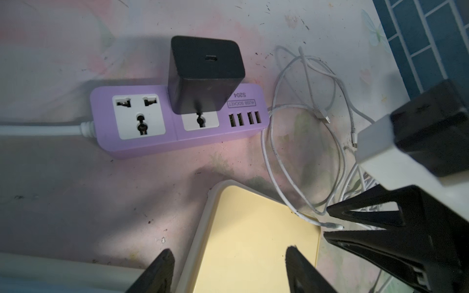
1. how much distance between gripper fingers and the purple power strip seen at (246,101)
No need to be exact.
13 cm
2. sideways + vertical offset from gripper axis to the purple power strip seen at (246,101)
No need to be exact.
2 cm to the right / 6 cm up
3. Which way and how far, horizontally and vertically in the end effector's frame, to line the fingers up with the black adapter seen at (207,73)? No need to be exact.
1 cm to the left / 8 cm up
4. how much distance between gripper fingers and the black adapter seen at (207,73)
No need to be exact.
10 cm
